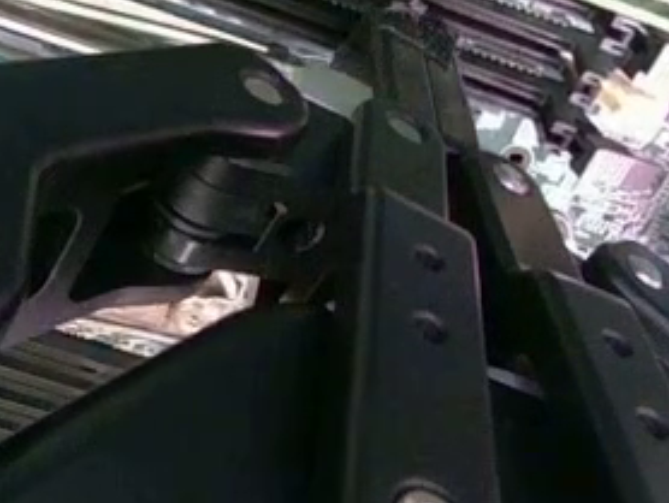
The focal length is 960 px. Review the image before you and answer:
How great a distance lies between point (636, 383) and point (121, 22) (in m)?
0.105

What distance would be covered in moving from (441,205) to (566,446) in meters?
0.032

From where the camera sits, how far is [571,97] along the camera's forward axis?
14.9cm

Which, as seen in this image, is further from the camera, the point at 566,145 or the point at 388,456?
the point at 566,145

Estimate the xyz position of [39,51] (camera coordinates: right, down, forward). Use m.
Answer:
(-0.050, -0.034, 0.160)

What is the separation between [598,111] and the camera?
0.484ft

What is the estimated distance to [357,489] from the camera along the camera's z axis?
0.068 m

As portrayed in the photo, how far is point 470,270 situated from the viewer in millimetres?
97

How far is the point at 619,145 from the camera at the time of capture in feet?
0.495

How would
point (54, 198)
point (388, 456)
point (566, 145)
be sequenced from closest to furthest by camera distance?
1. point (388, 456)
2. point (54, 198)
3. point (566, 145)

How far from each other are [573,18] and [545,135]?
0.065ft

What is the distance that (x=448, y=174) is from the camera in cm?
12.7

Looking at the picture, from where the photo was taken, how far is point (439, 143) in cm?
12.3

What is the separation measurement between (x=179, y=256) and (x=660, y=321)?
57mm

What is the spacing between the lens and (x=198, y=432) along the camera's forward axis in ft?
0.247

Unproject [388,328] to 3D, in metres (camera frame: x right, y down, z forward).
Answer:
(0.005, 0.006, 0.083)

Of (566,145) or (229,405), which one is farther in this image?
(566,145)

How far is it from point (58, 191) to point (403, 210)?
1.36 inches

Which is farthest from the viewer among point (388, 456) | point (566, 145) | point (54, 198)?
point (566, 145)

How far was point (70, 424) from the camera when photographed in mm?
71

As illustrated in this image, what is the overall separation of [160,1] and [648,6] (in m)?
0.079

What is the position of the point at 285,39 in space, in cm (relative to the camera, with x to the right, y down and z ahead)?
(-0.8, -3.6, 16.0)
